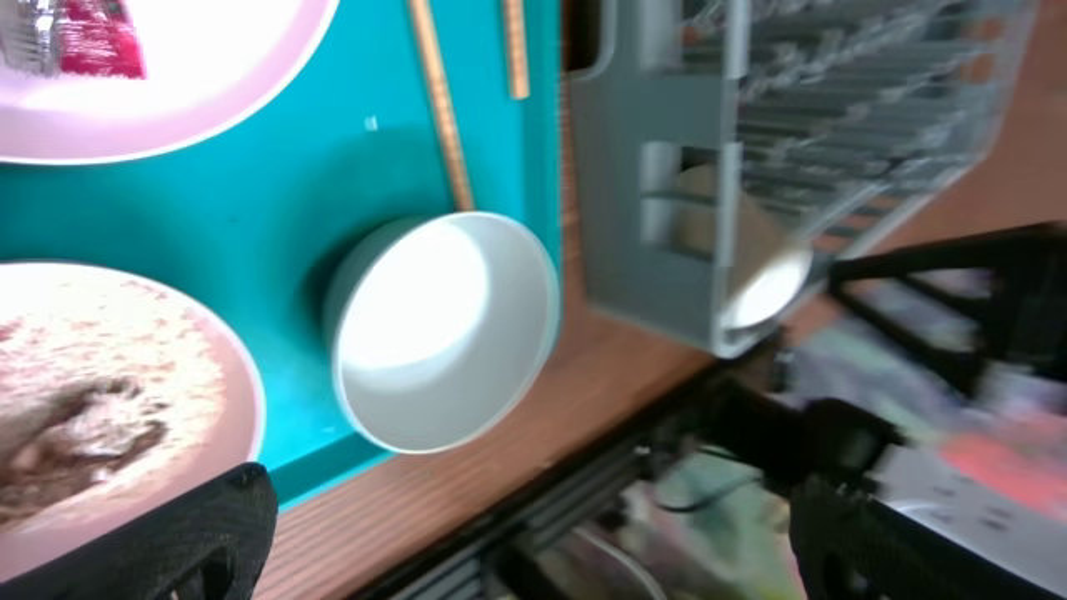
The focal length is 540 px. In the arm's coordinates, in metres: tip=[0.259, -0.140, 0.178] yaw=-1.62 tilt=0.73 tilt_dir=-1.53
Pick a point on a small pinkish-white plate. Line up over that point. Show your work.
Small pinkish-white plate: pixel (30, 544)
Where the gripper would land: (237, 252)
Error right in the picture ~ -0.086 m
Error up in the picture ~ -0.080 m
Picture right, in the arm's axes = (cos(yaw), sin(yaw)) = (cos(-1.62), sin(-1.62)) = (-0.049, -0.999)
Picture up, in the arm's axes = (-sin(yaw), cos(yaw)) = (0.999, -0.049)
Move = error right * picture right + error up * picture up = -0.086 * (-0.049, -0.999) + (-0.080) * (0.999, -0.049) = (-0.076, 0.090) m
New position = tip + move = (0.259, -0.140) + (-0.076, 0.090) = (0.183, -0.050) m
Length of the move = sqrt((-0.076)**2 + 0.090**2) = 0.118 m
Lined up before the move (within 0.02 m)? 0.118 >= 0.02, so no
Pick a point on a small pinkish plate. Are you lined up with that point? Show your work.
Small pinkish plate: pixel (227, 49)
Where the gripper would land: (237, 252)
Error right in the picture ~ 0.009 m
Error up in the picture ~ 0.077 m
Picture right, in the arm's axes = (cos(yaw), sin(yaw)) = (cos(-1.62), sin(-1.62)) = (-0.049, -0.999)
Picture up, in the arm's axes = (-sin(yaw), cos(yaw)) = (0.999, -0.049)
Move = error right * picture right + error up * picture up = 0.009 * (-0.049, -0.999) + 0.077 * (0.999, -0.049) = (0.076, -0.013) m
New position = tip + move = (0.259, -0.140) + (0.076, -0.013) = (0.335, -0.153) m
Length of the move = sqrt(0.076**2 + (-0.013)**2) = 0.077 m
Lined up (within 0.02 m)? 0.077 >= 0.02, so no
